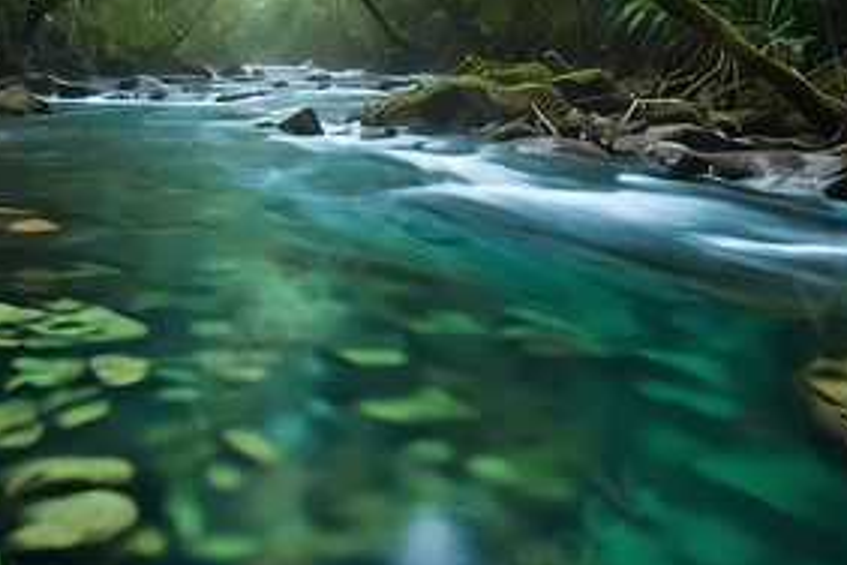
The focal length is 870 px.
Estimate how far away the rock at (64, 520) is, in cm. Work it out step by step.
Edge pixels: (6, 539), (138, 518)
Real span ≈ 22.0 cm
Span in the image = √((138 - 6)² + (539 - 518)²) = 134 px
Depth = focal length × real span / span in the image = 870 × 22.0 / 134 = 142.8 cm
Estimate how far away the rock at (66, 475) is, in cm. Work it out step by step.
Edge pixels: (0, 480), (134, 465)
Real span ≈ 25.0 cm
Span in the image = √((134 - 0)² + (480 - 465)²) = 135 px
Depth = focal length × real span / span in the image = 870 × 25.0 / 135 = 161.1 cm
